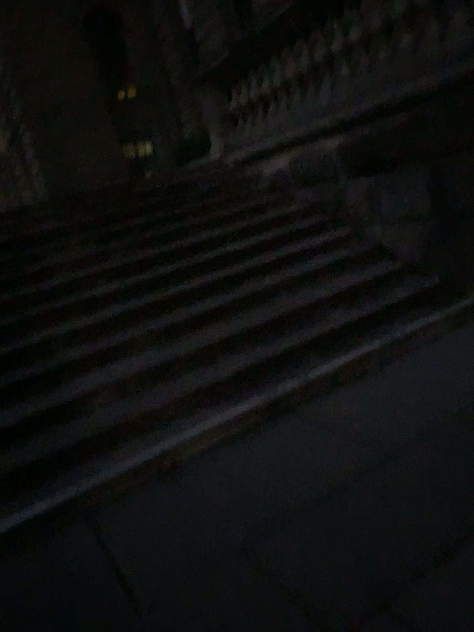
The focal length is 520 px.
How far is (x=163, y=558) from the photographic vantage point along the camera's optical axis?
213cm

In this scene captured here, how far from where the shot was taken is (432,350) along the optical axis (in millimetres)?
3516

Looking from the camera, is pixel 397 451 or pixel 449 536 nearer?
pixel 449 536

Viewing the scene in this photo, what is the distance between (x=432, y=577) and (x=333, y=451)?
0.92 meters

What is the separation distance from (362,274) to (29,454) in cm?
287

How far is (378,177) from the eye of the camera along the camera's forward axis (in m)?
4.68

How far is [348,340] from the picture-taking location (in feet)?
12.5

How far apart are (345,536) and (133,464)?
1283mm

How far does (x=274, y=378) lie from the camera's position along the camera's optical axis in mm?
3494

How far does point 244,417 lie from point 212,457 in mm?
388

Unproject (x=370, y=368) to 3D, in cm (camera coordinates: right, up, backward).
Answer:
(90, -39, -348)

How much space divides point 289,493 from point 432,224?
282cm

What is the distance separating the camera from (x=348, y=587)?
175 centimetres

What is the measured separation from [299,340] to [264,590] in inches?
79.7

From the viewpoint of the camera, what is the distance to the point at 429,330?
3.71 m

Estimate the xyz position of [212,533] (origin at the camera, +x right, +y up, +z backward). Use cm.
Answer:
(-10, -95, -221)

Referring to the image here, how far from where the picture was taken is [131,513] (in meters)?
2.52

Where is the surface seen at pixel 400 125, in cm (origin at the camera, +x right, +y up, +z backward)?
(132, 147, -419)

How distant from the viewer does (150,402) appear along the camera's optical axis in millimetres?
3232

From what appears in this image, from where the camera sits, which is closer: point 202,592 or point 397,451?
point 202,592
